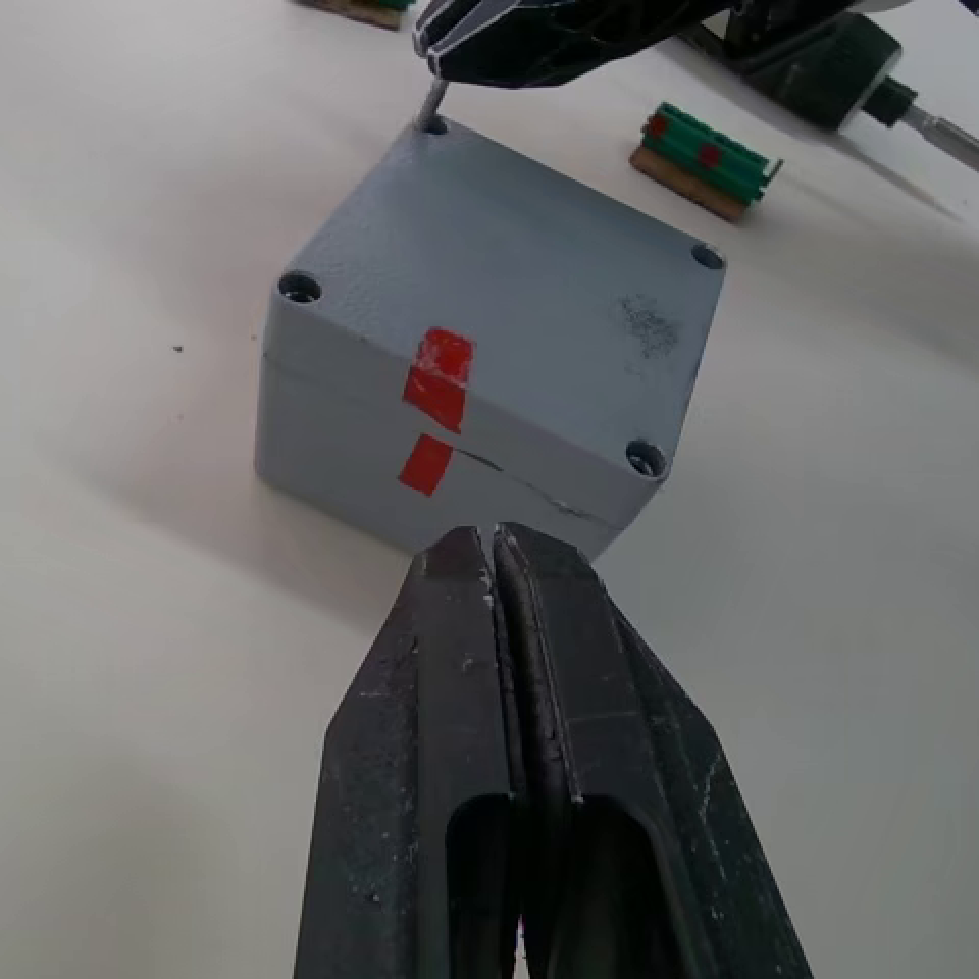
> To grasp the box @ (484, 347), what opening width is needed (centimetres)? Number only.
7.7
> Need depth of the screwdriver @ (857, 74) from the camera. Give it in centimetres. Number only.
31.5
> Which is further off, the green block @ (700, 160) or the box @ (484, 347)?
green block
> How far away from the viewer does the lid @ (519, 266) sit (centimetres)? Number only.
16.1
